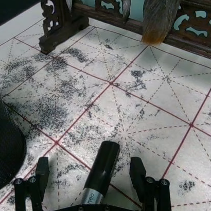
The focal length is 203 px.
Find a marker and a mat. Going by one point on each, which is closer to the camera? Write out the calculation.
Marker: pixel (97, 184), depth: about 16.4 cm
Mat: pixel (158, 105), depth: about 22.7 cm
Depths: 16.4 < 22.7
Answer: marker
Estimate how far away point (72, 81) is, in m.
0.261
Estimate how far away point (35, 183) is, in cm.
13.5
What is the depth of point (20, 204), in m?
0.120
